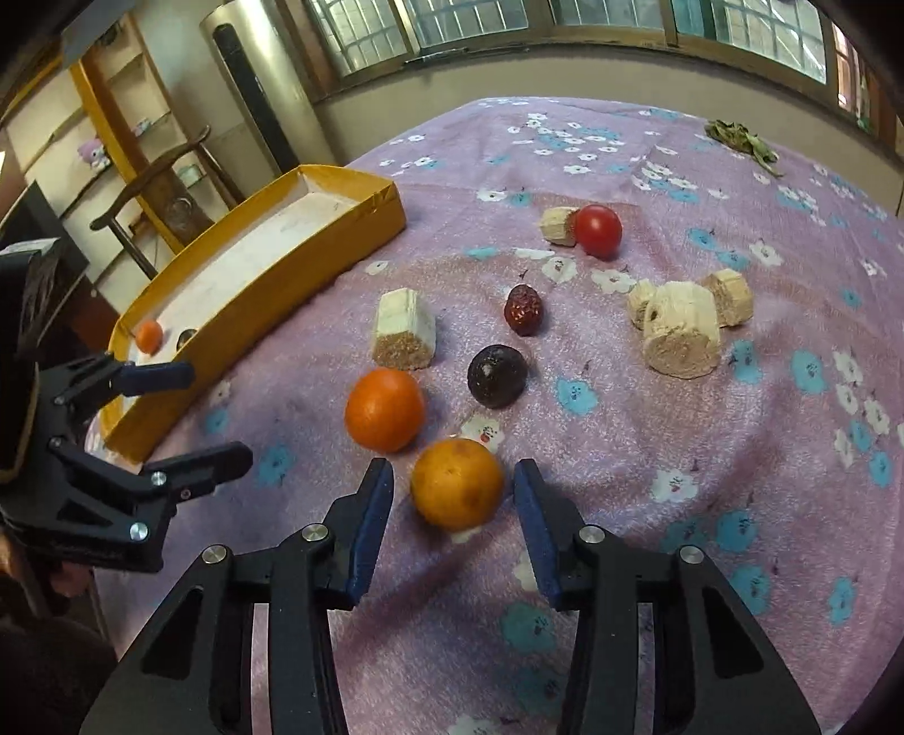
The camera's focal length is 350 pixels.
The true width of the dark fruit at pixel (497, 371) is 1.0 inches.
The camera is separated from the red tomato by 6.5 inches.
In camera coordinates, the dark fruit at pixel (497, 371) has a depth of 5.3 inches.
